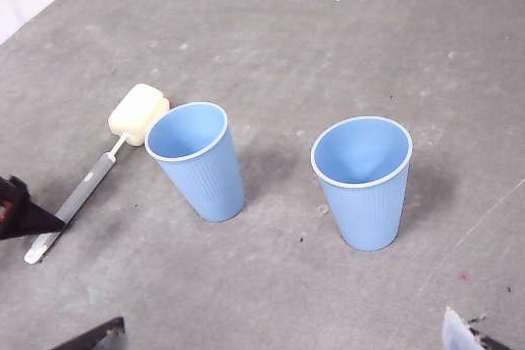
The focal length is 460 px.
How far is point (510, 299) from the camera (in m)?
0.383
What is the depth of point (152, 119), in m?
0.592
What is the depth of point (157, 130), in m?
0.451
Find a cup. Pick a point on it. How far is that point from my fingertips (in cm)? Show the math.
Where the fingertips would meet: at (291, 330), depth ≈ 13.4 cm
Cup: at (361, 154), depth ≈ 42.0 cm
Ahead = object depth − fingertip depth = 42.0 − 13.4 = 28.6 cm
Right of the fingertips ≈ 6.4 cm
Down from the fingertips ≈ -10.6 cm
Distance = √(ahead² + right² + down²) = √(28.6² + 6.4² + (-10.6)²) = 31.2 cm
